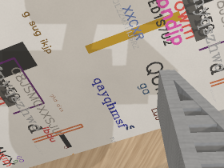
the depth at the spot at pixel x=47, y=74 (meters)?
0.197 meters.
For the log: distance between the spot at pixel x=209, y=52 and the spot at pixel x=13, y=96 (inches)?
4.6 inches.
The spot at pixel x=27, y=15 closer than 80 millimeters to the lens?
Nope.
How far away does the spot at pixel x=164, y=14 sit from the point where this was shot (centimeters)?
17.5 centimeters.
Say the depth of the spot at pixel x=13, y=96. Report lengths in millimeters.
207 millimeters.
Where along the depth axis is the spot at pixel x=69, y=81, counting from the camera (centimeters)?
20.0 centimeters.
